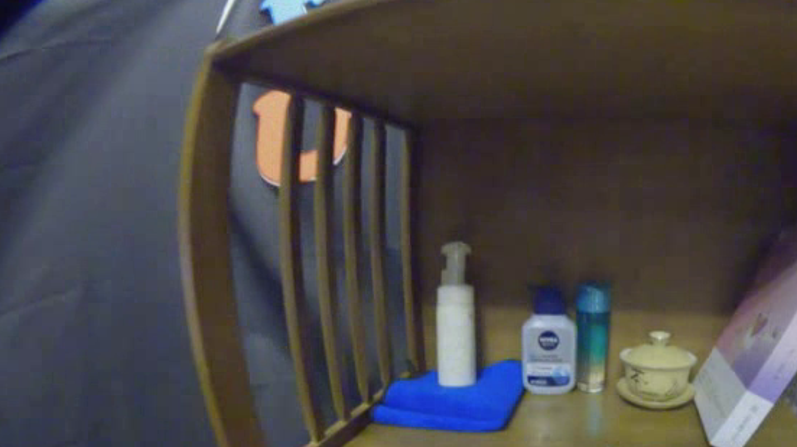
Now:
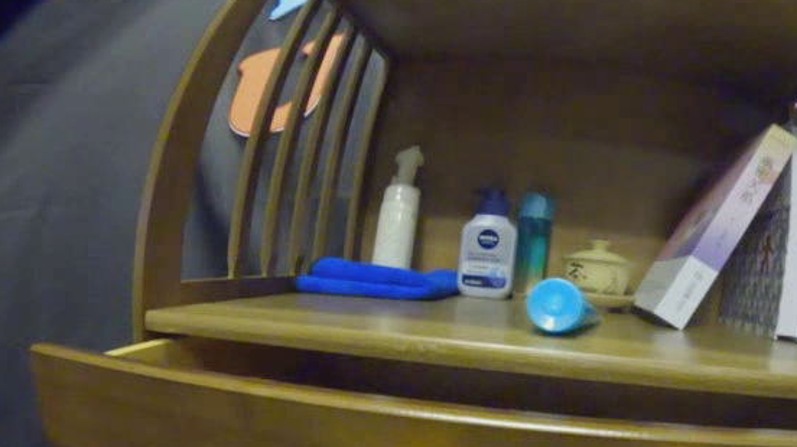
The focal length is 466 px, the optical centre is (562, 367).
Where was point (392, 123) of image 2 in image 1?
[428, 198]
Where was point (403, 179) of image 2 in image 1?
[453, 277]
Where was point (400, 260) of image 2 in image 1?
[465, 366]
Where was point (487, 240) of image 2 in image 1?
[547, 341]
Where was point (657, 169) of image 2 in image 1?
[718, 236]
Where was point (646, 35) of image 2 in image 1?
[695, 95]
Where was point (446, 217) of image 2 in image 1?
[503, 307]
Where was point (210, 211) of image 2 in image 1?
[255, 263]
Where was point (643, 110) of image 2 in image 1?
[697, 171]
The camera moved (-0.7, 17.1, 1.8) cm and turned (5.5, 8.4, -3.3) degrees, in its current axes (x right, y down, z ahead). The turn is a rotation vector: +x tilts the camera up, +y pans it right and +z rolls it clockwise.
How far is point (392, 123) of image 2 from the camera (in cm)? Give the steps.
Same point in image 1: (428, 198)
Lens distortion: too large to triangulate
Depth by eye ≈ 48.8 cm
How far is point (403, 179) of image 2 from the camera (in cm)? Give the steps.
Same point in image 1: (453, 277)
Lens distortion: too large to triangulate
Depth by eye ≈ 48.6 cm
